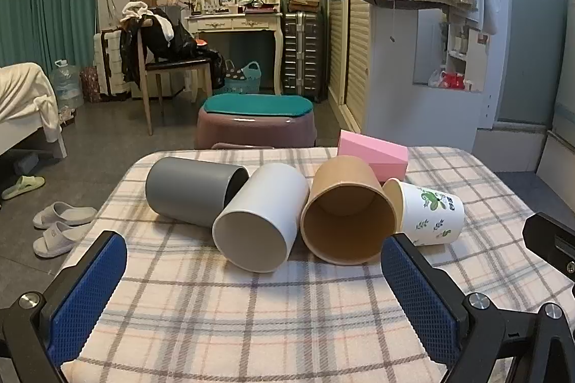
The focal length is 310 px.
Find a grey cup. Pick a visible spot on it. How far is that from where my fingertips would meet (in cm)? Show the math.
Where the fingertips would meet: pixel (252, 227), depth ≈ 13.1 cm
Grey cup: pixel (184, 189), depth ≈ 31.2 cm
Ahead = object depth - fingertip depth = 31.2 - 13.1 = 18.1 cm
Right of the fingertips ≈ -7.0 cm
Down from the fingertips ≈ 0.9 cm
Total distance = √(ahead² + right² + down²) = √(18.1² + (-7.0)² + 0.9²) = 19.4 cm
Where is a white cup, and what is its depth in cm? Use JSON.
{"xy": [254, 232], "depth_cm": 25.4}
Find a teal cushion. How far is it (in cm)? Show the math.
Location: (229, 104)
Opposite edges: (204, 103), (312, 107)
Apparent span = √((312 - 204)² + (107 - 103)²) = 108 px
Real span ≈ 30.9 cm
Depth = focal length · real span / apparent span = 310 · 30.9 / 108 = 88.7 cm
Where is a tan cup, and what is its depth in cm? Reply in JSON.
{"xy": [347, 219], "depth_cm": 33.3}
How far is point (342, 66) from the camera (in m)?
1.972
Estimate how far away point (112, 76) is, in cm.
258.2
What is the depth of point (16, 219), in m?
1.070
